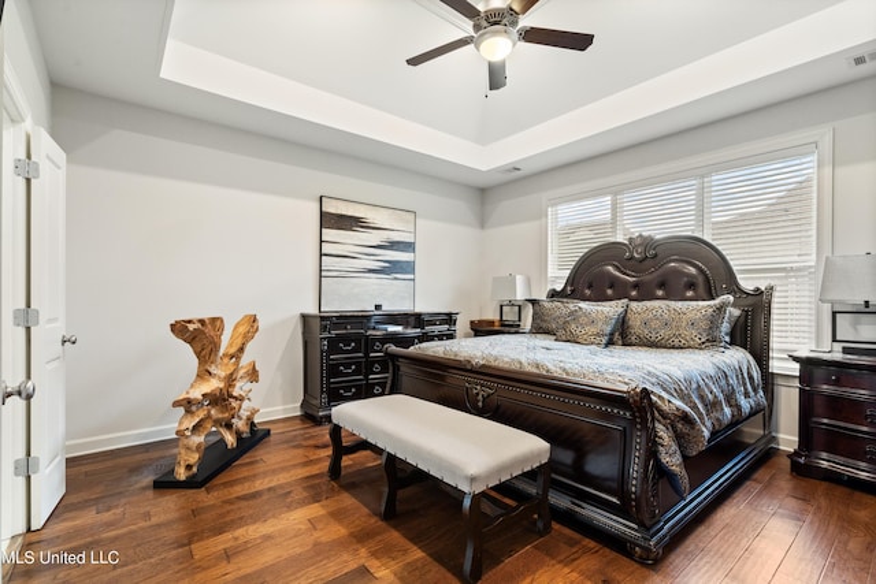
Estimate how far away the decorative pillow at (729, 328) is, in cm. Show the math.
Edges: (736, 307), (724, 345)
Actual size ≈ 31.3 cm
Apparent size = √((736 − 724)² + (345 − 307)²) = 40 px
Focal length ≈ 440 px
Depth = focal length × actual size ÷ apparent size = 440 × 31.3 ÷ 40 = 344.3 cm
